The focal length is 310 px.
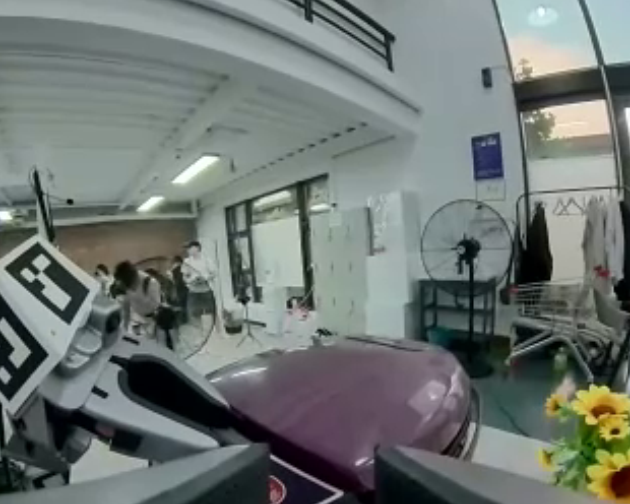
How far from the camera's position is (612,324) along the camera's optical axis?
153.2 centimetres

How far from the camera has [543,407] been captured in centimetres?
161.3

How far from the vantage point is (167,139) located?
3.625 meters

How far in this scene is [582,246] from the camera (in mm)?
2334

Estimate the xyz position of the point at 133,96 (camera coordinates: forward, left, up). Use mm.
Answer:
(2522, 1646, 1463)

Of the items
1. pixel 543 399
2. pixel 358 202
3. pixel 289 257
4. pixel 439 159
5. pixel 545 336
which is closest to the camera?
pixel 543 399

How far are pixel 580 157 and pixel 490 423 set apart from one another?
2646mm

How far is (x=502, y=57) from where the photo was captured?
2.683 meters

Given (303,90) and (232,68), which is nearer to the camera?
(232,68)

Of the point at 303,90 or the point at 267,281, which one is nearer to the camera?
the point at 303,90

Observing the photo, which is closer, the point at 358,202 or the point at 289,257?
the point at 358,202

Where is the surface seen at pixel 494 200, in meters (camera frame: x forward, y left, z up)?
(2.839, -1.784, 0.561)

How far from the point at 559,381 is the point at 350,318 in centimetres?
238.8

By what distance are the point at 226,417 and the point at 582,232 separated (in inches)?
132.50

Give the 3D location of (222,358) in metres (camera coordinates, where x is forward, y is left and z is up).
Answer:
(4.106, 1.329, -1.490)

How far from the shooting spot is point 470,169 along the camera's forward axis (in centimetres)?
301.3

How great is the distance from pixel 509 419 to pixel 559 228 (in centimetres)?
196.3

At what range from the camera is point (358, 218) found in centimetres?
359.0

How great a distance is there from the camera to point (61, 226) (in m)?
4.771

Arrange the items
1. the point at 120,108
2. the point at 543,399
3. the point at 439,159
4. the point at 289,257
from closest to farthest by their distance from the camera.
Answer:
the point at 543,399
the point at 120,108
the point at 439,159
the point at 289,257

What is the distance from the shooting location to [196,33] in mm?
1666

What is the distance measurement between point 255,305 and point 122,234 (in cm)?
293.8

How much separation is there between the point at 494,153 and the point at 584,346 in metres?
1.997
